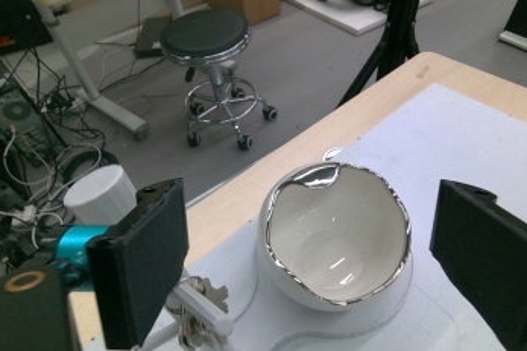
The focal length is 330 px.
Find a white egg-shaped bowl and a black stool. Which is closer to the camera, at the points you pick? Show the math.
White egg-shaped bowl: pixel (336, 234), depth ≈ 35.1 cm
Black stool: pixel (207, 38), depth ≈ 109.4 cm
Depths: 35.1 < 109.4
Closer: white egg-shaped bowl
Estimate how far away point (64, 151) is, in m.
1.420
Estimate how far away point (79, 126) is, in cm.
156.7
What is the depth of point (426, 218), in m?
0.385
